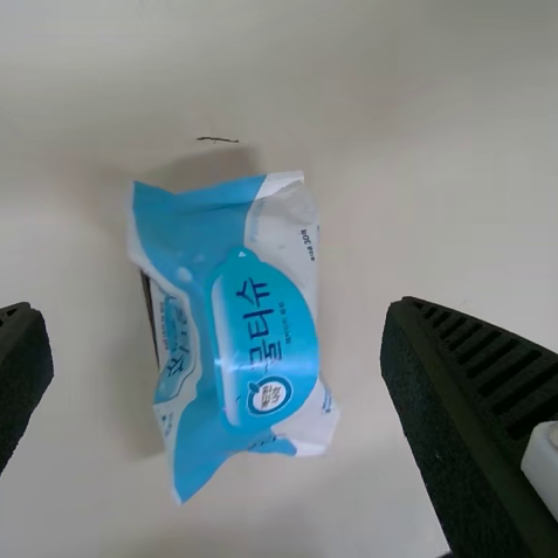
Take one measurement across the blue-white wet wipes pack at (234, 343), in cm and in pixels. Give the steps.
Actual size ≈ 11.6 cm
Edge pixels: (218, 185), (245, 450)
Apparent size = √((245 − 218)² + (450 − 185)²) = 266 px
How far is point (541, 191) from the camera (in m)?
0.302
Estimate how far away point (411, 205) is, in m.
0.271
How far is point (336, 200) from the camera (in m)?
0.256
